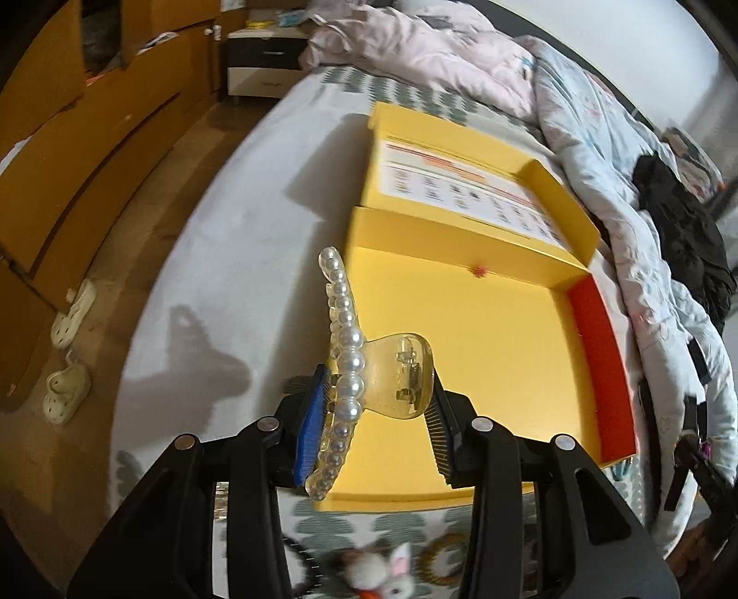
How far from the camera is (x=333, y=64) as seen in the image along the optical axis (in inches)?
24.68

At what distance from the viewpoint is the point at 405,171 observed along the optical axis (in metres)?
0.34

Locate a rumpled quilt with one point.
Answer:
(600, 152)

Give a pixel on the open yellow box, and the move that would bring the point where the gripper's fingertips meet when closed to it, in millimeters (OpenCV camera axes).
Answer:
(498, 350), offset (134, 19, 144)

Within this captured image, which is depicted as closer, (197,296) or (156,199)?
(197,296)

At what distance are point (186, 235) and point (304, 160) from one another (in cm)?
18.5

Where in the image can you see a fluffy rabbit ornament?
(392, 576)

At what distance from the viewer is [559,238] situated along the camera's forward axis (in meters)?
0.34

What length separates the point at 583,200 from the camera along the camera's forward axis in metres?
0.52

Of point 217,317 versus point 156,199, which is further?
point 156,199

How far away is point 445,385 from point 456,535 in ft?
0.49

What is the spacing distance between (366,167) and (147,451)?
41.9cm

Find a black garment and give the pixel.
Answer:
[683,231]

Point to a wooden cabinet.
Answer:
(69, 161)

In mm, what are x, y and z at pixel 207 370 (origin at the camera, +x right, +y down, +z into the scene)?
(-138, 60, 208)

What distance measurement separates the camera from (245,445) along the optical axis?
0.07 m

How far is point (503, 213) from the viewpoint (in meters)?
0.33

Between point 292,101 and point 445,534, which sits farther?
point 292,101

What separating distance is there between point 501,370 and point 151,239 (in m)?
0.99

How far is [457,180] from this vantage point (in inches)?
14.22

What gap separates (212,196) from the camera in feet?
1.04

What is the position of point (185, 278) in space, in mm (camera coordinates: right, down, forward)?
(-191, -22, 250)
